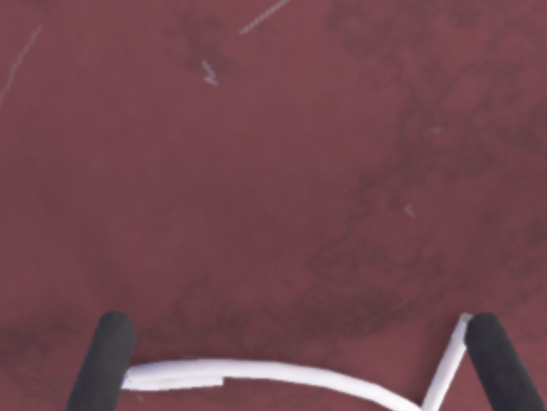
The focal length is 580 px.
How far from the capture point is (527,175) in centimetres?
13.7

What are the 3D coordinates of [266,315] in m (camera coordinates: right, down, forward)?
(-0.002, 0.030, 0.156)

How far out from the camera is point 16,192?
5.21 inches

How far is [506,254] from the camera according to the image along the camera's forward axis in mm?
149

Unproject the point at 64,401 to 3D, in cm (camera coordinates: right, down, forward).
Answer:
(-6.1, 5.8, 17.0)

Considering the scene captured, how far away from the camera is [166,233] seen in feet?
0.460

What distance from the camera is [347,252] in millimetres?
146

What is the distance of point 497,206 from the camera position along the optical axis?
0.141 meters

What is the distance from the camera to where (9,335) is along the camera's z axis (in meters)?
0.155

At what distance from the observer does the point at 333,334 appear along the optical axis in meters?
0.161

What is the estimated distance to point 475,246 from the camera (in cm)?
14.7
